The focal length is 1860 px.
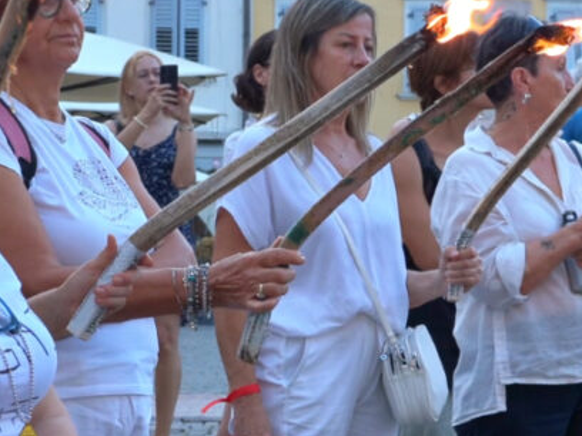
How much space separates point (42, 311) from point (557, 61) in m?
2.52

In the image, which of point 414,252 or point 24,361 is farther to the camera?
point 414,252

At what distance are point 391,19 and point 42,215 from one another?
2620 cm

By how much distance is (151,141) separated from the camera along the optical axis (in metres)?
9.85

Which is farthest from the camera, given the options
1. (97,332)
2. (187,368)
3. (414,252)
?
(187,368)

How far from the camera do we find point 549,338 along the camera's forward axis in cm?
568

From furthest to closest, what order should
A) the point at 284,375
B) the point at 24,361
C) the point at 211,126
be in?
the point at 211,126 → the point at 284,375 → the point at 24,361

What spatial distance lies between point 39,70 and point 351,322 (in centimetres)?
132

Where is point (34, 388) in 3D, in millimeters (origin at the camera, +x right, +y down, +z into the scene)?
(-449, 299, 3264)

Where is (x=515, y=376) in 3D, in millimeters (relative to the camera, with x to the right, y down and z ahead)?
(676, 478, 5636)

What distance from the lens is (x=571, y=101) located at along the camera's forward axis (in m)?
4.65

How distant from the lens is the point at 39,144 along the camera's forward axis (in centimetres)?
425

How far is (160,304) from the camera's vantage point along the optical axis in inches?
163

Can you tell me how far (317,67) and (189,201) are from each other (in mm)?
1974

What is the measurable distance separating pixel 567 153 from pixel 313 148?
46.3 inches

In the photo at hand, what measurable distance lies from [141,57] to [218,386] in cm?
362

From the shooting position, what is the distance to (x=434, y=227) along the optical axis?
6063mm

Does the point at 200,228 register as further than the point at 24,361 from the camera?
Yes

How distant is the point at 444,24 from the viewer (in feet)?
12.6

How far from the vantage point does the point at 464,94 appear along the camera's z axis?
4055 millimetres

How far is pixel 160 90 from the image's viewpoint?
8.55 meters

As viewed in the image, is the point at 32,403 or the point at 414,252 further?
the point at 414,252

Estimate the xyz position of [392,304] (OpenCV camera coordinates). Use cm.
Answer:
(29, 24, 531)
